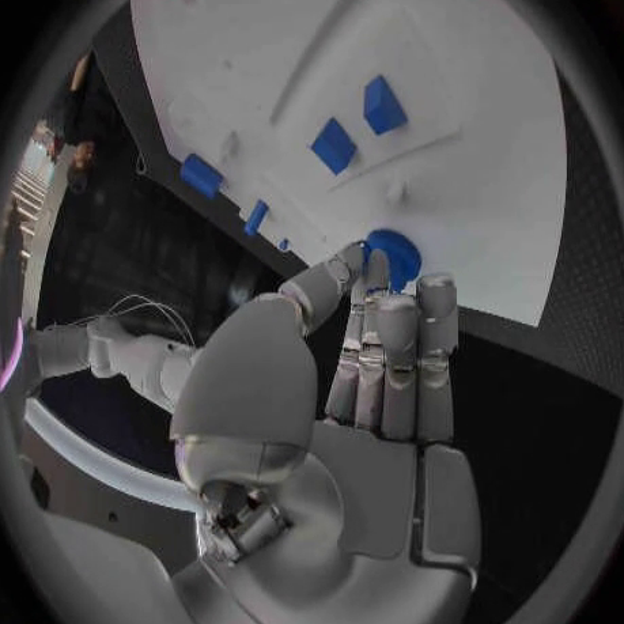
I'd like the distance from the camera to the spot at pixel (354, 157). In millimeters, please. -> 97
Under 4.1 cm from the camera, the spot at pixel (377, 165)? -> no
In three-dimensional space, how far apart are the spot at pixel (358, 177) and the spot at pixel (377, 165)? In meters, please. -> 0.024
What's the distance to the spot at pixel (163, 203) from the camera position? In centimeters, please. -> 46.6
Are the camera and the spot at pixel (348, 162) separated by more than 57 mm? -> yes
